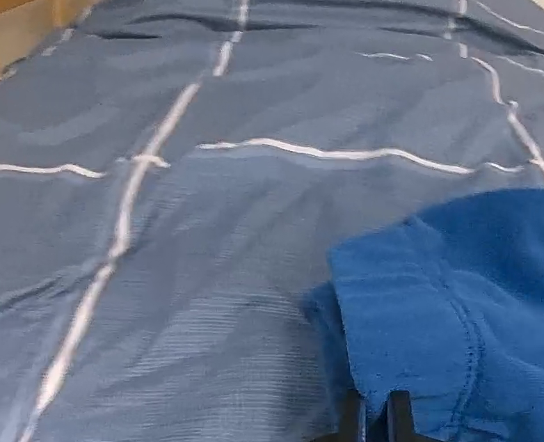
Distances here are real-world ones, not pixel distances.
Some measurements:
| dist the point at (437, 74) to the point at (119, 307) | 40.5 centimeters. |
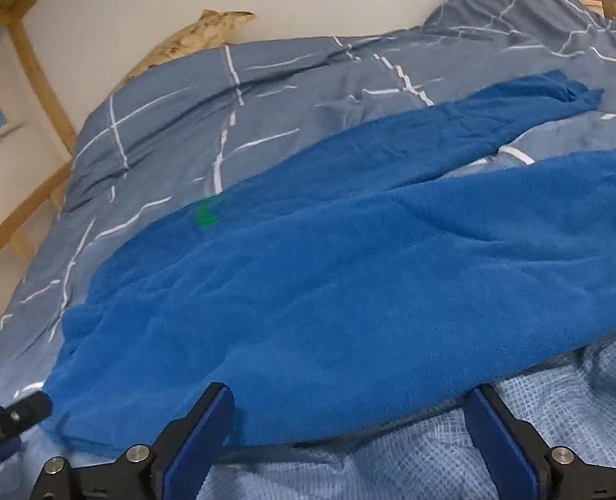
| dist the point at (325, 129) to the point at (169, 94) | 57.7 centimeters. |
